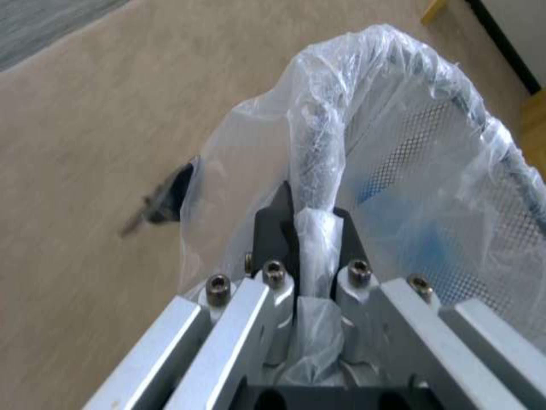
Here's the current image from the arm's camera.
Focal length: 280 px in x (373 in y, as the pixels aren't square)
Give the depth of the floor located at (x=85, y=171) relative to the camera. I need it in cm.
Approximately 39.9 centimetres

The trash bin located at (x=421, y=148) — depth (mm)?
Approximately 190 millimetres

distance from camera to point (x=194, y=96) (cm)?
Approximately 51.9 centimetres

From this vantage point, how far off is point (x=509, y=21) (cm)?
Approximately 141.9 centimetres

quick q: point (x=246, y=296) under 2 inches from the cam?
No

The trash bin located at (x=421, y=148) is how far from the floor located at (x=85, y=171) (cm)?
Approximately 43.1 centimetres

